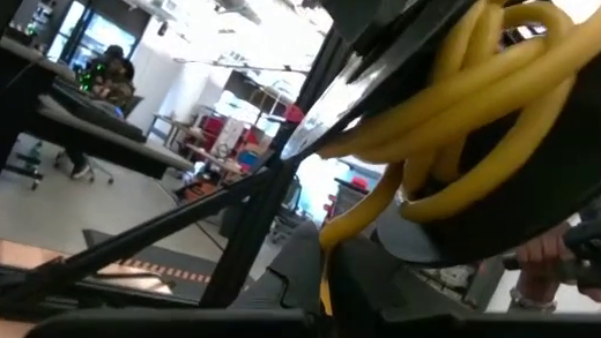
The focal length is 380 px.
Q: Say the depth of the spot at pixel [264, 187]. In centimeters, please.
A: 48.3
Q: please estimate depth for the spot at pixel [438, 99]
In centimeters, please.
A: 7.0
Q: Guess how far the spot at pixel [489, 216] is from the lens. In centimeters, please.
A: 7.0
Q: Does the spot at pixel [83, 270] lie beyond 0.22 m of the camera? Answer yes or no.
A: Yes
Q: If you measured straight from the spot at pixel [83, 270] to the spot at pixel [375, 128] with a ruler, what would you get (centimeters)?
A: 39.5
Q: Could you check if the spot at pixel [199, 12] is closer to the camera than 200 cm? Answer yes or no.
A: No
